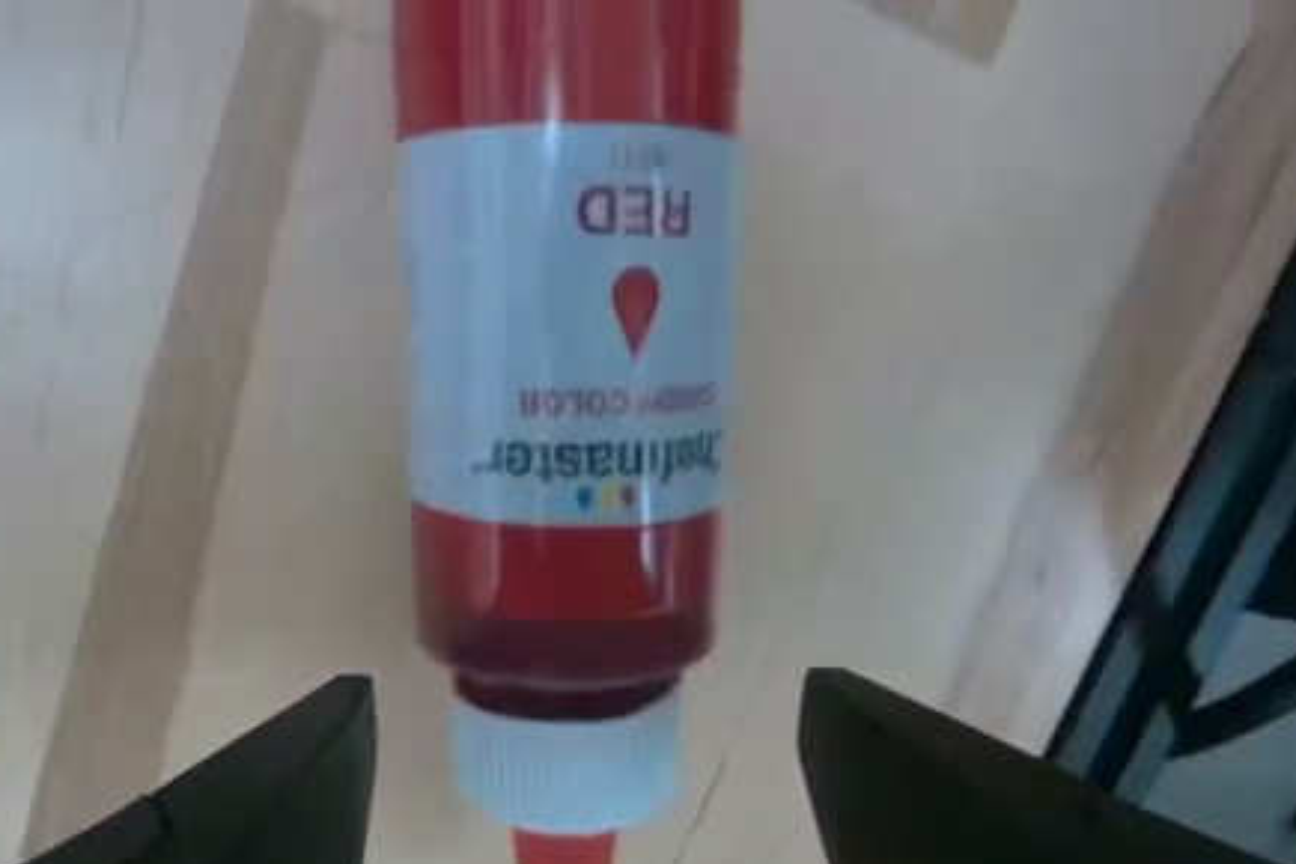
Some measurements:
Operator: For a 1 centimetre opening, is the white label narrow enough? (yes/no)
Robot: No
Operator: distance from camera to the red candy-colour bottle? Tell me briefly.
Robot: 8.4 centimetres or so.
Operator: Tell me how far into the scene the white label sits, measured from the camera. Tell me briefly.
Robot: Looks like 8.7 centimetres.
